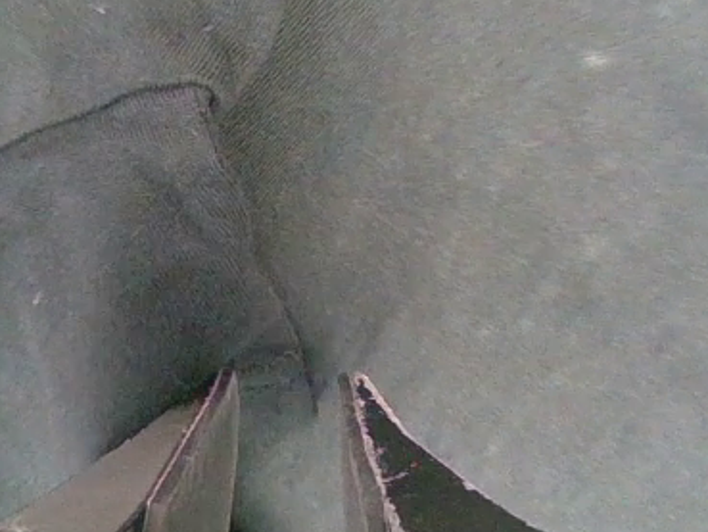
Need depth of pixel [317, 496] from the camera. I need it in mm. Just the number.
175
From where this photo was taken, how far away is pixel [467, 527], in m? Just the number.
0.075
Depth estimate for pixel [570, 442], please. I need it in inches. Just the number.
7.1
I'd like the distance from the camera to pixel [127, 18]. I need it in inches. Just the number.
4.7
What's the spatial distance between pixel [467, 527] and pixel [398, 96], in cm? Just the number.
8.1
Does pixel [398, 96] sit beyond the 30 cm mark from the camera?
no
